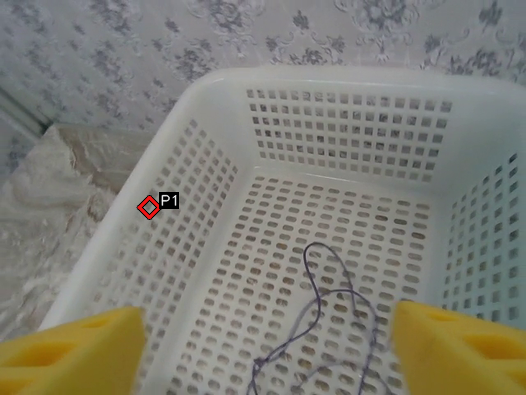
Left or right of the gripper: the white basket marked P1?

left

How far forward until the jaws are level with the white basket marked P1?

approximately 6.0 inches

